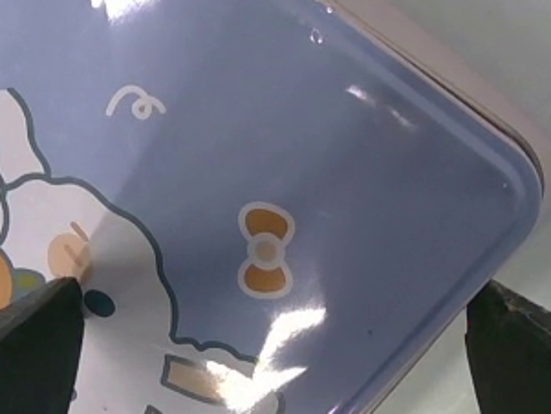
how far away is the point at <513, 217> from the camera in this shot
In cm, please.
11.7cm.
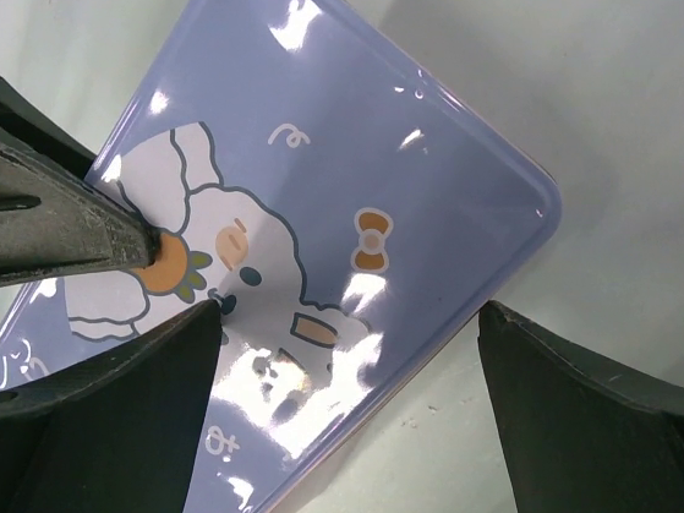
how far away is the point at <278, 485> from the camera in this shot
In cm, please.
15.1cm.
